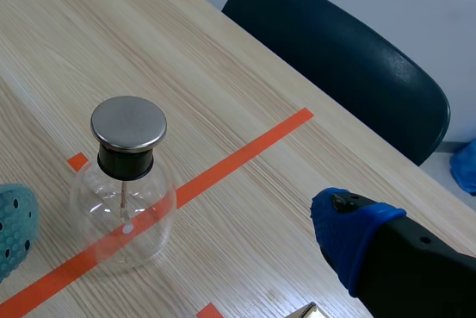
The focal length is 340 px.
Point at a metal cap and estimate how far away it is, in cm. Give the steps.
Pixel: (128, 124)
Endpoints: (91, 124), (166, 124)
Size in pixels = 166 - 91 = 75 px
True size ~ 4.8 cm
Distance from the camera = focal length * true size / size in pixels = 340 * 4.8 / 75 = 21.8 cm
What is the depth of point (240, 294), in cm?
33.1
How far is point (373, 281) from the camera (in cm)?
8.7
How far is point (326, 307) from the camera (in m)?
0.342
